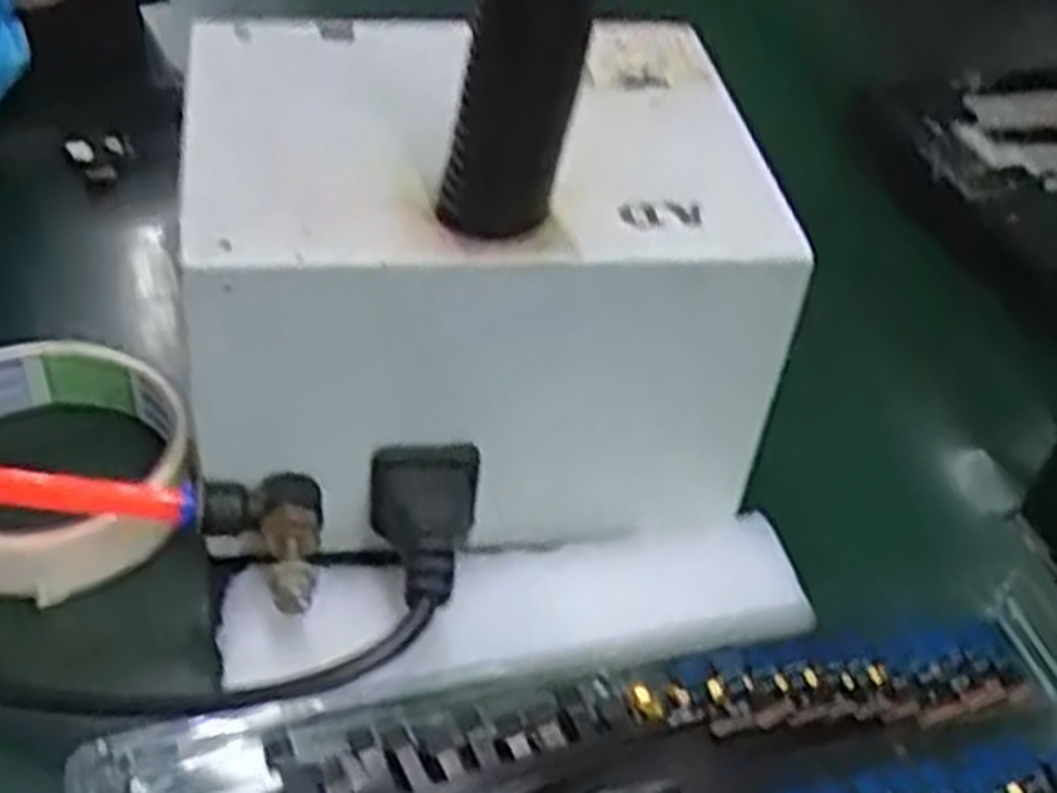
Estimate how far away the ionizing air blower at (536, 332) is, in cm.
35.4
